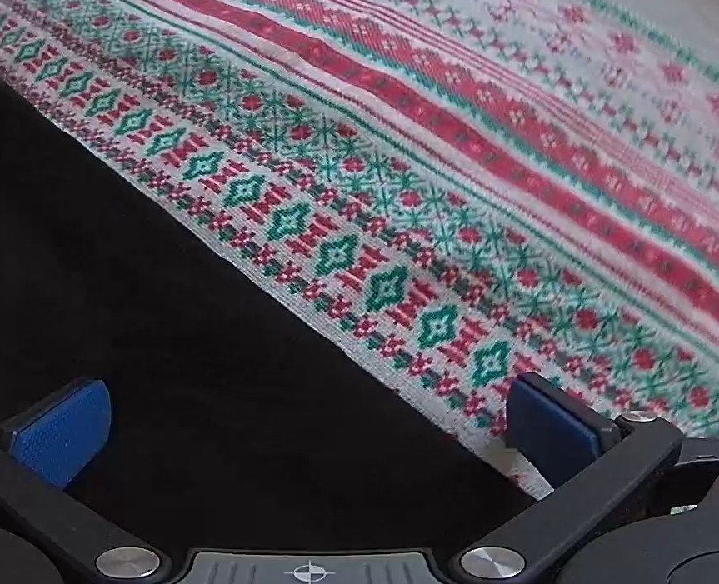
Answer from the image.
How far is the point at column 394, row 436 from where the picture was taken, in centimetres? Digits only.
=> 14.6
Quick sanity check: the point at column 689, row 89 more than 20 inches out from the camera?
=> No.
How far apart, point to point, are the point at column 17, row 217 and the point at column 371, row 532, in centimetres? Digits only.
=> 13.5
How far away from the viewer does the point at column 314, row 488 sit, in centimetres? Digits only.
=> 13.7
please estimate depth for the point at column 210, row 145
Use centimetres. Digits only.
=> 19.4
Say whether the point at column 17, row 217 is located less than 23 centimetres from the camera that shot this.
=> Yes.
